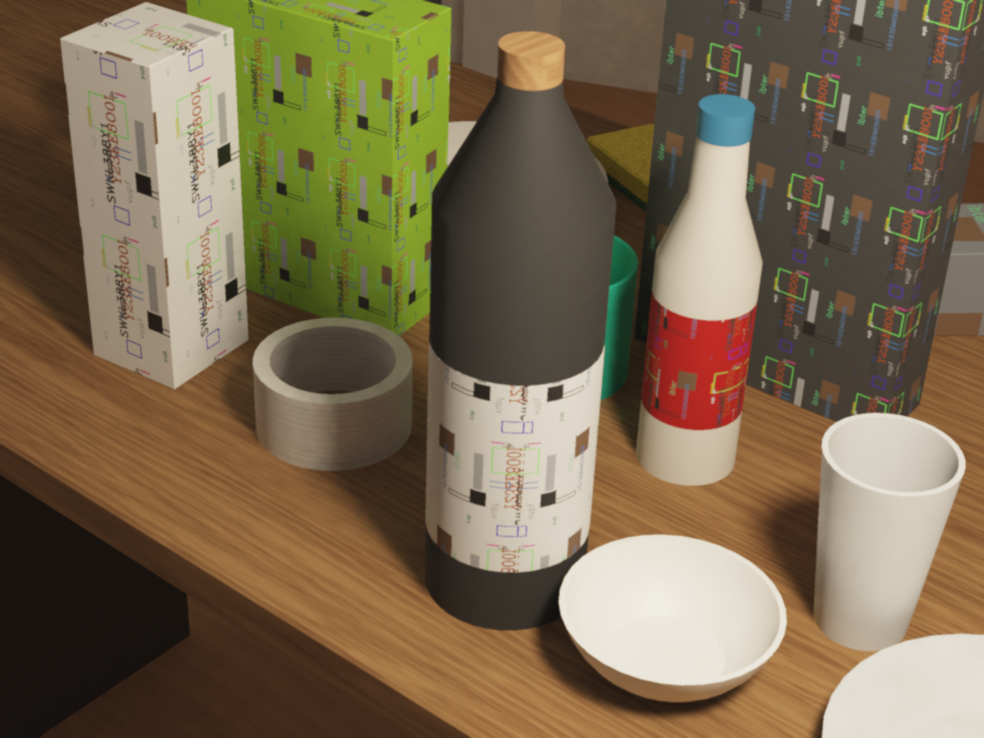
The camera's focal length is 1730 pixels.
[request] Is the cup located at [879, 525] further back in the scene than the box located at [339, 149]? Yes or no?
[reply] no
[request] distance from the box located at [339, 149] to the surface at [418, 93] in centimetres?
[reply] 6 cm
[request] What is the depth value of the bowl located at [671, 616] in centimetres?
[reply] 92 cm
[request] farther from camera: the bottle located at [515, 348] or the surface at [849, 75]?
[reply] the surface at [849, 75]
[request] For this image, determine the depth of the surface at [559, 87]. Use centimetres.
[reply] 78 cm
[request] Distance of the surface at [284, 292] from the lens in centimetres?
[reply] 118 cm
